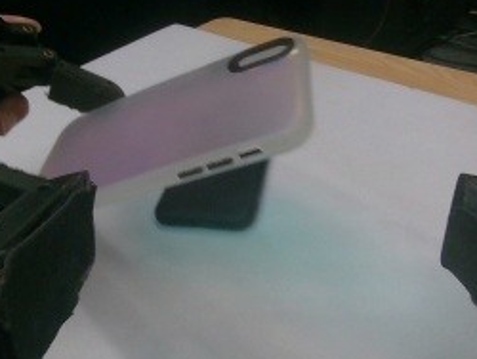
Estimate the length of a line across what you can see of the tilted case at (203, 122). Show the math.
Physical size ≈ 12.1 cm
Edges: (60, 175), (310, 84)
Size in the image = √((310 - 60)² + (175 - 84)²) = 266 px
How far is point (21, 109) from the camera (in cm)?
23.5
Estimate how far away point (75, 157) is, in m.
0.204
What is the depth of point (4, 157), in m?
0.425
